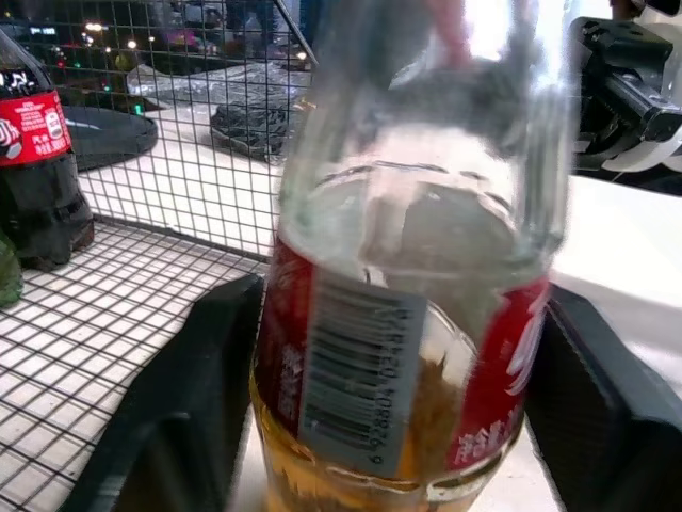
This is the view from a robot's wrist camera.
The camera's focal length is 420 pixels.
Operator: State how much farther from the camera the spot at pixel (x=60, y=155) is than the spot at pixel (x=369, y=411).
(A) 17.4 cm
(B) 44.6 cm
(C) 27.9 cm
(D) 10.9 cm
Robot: A
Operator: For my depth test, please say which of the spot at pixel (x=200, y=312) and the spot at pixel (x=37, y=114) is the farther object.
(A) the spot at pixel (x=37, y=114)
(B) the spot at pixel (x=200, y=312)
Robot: A
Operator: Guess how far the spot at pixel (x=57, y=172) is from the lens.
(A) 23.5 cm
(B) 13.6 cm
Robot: A
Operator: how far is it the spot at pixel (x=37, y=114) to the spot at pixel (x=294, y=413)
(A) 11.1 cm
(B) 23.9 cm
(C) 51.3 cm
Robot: B
